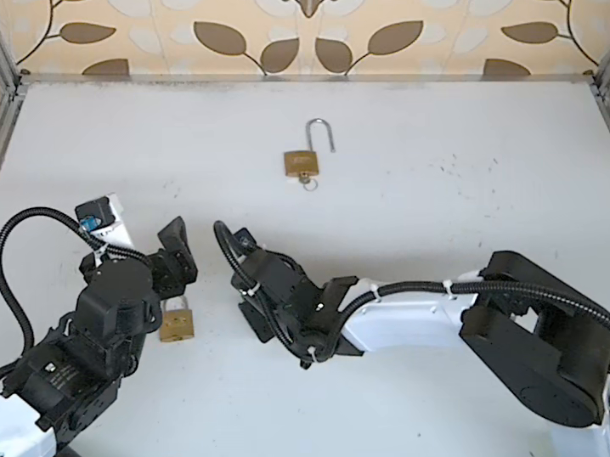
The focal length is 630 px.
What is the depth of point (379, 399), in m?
0.847
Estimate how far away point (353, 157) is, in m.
1.103
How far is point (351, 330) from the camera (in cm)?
65.0
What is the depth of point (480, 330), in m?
0.501
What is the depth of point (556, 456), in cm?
60.1
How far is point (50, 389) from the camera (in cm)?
56.1
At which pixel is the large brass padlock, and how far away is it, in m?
(297, 160), 1.084 m
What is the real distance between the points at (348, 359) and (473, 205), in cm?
46.1
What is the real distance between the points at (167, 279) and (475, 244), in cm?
52.9
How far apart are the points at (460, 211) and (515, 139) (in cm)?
19.4
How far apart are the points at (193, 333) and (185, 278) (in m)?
0.212
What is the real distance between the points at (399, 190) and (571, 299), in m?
0.587
